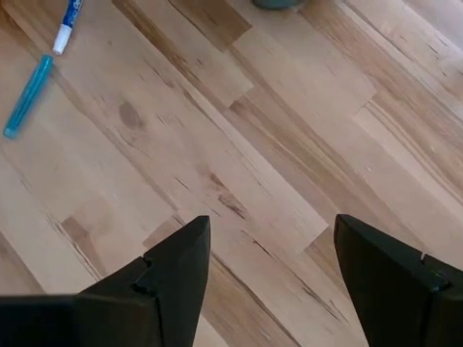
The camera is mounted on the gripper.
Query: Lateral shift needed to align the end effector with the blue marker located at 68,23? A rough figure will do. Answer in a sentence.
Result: To line the gripper up with the blue marker located at 68,23, it needs to move 19 centimetres to the left.
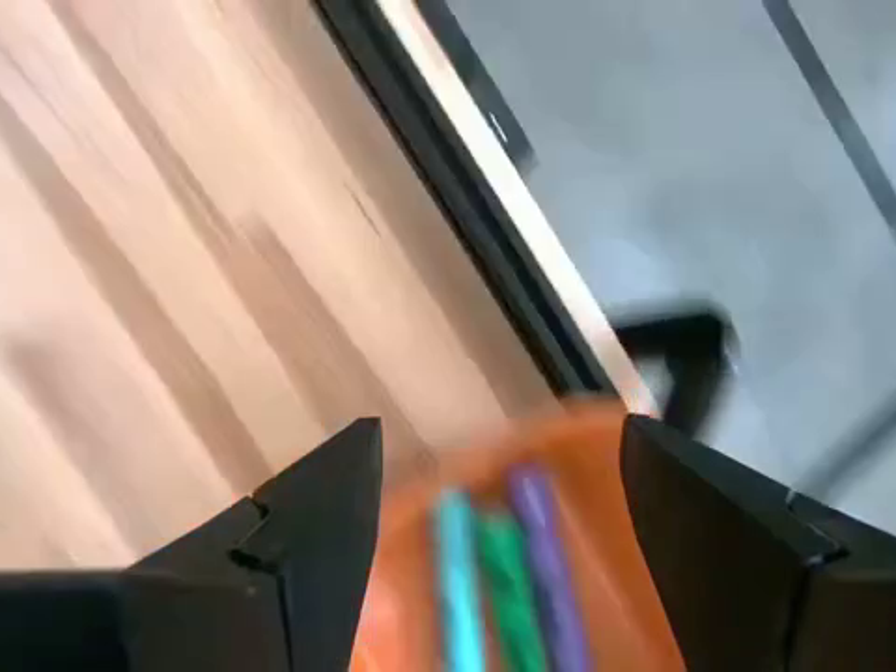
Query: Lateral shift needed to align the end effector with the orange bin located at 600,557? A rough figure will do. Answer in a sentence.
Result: To line the gripper up with the orange bin, it needs to move 6 centimetres to the right.
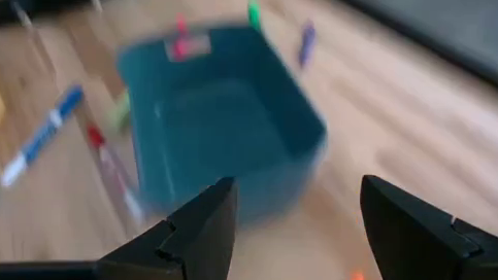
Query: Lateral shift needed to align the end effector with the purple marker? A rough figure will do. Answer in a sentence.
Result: To line the gripper up with the purple marker, it needs to move 4 centimetres to the right.
